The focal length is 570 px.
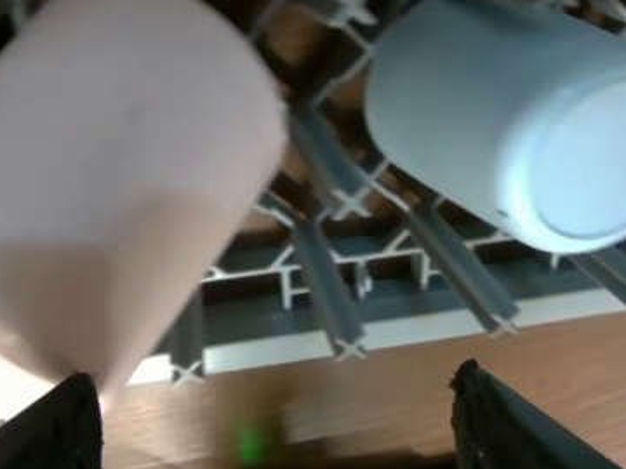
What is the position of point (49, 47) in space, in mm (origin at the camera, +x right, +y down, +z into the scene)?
(-54, -38, 110)

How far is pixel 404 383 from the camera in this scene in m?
0.337

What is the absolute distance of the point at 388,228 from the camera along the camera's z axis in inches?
10.75

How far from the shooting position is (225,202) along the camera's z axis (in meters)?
0.122

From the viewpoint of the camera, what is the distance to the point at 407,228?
0.259 metres

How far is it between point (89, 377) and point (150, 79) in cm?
5.8

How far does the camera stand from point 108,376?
0.106 meters

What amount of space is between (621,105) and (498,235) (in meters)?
0.135

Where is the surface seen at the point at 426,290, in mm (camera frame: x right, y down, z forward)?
(55, 27, 283)

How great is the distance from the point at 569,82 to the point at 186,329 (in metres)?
0.136

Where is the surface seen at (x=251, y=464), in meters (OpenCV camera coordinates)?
(-0.038, 0.139, 0.344)

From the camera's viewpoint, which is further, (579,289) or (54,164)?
(579,289)

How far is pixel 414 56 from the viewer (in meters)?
0.189

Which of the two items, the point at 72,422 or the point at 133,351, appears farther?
the point at 133,351

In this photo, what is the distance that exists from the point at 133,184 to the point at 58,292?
0.024m

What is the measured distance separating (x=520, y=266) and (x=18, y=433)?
0.269 metres

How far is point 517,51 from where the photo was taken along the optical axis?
0.508ft

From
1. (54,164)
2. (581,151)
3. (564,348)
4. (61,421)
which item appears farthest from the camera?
(564,348)

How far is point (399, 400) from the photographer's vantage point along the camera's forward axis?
0.344 meters

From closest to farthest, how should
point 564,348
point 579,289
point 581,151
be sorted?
point 581,151
point 579,289
point 564,348

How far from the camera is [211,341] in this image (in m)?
0.258

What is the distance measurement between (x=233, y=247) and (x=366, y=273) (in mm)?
64
